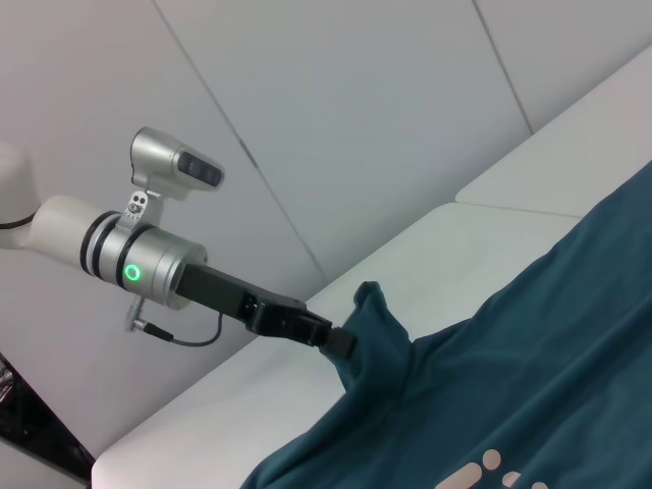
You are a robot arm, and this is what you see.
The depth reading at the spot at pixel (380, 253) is 85.6 cm.
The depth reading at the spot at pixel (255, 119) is 83.0 cm.
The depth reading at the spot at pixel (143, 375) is 81.8 cm.
